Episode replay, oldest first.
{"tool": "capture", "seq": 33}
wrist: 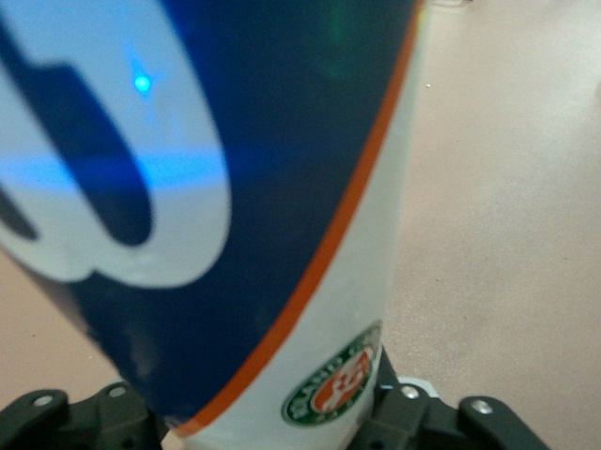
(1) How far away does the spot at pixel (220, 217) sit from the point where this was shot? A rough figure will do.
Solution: 7 cm
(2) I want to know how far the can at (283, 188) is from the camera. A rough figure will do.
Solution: 7 cm
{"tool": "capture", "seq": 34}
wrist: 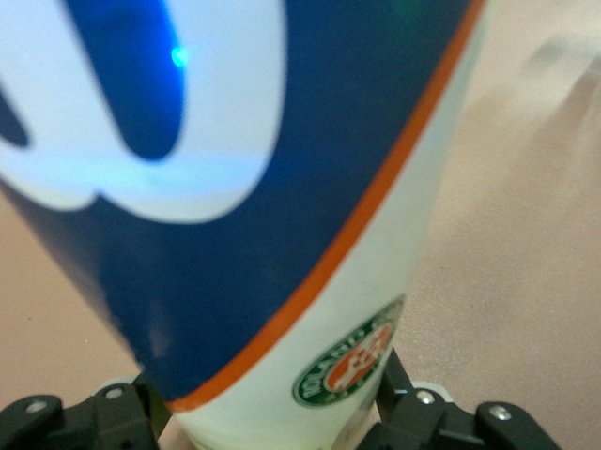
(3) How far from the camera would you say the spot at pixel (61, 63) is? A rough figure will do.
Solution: 6 cm
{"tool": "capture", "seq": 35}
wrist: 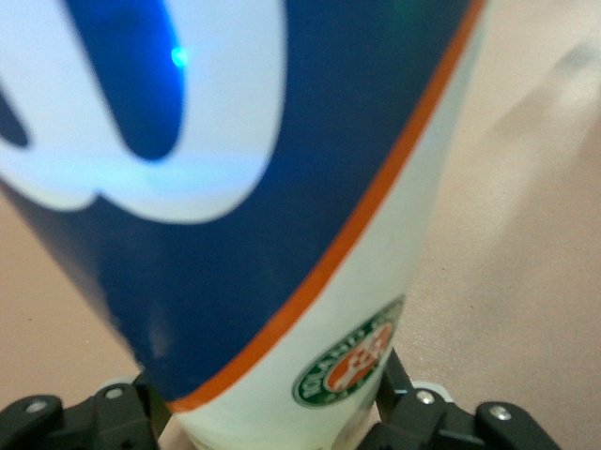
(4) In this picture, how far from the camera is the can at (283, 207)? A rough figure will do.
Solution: 7 cm
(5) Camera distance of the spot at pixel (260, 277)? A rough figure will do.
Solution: 8 cm
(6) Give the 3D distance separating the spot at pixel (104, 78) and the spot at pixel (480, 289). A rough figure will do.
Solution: 23 cm
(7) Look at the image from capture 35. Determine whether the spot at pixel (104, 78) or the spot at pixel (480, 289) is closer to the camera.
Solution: The spot at pixel (104, 78)
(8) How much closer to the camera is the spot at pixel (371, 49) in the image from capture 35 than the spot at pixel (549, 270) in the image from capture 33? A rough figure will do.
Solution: 18 cm
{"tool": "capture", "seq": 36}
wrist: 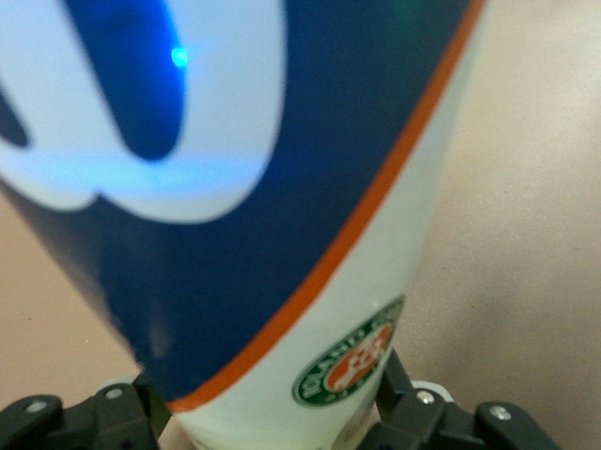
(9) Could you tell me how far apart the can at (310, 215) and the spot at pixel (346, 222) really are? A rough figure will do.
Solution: 1 cm
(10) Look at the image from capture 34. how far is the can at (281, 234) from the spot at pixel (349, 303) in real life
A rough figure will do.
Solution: 2 cm
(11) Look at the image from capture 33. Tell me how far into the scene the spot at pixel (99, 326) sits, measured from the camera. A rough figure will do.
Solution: 7 cm
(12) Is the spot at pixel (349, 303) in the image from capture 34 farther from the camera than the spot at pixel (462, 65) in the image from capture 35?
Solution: Nope
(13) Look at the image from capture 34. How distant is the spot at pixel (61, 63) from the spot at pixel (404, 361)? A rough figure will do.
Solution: 19 cm
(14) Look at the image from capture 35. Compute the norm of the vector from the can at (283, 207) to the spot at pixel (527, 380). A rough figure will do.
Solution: 18 cm
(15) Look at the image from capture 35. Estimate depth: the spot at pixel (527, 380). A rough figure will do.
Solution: 18 cm
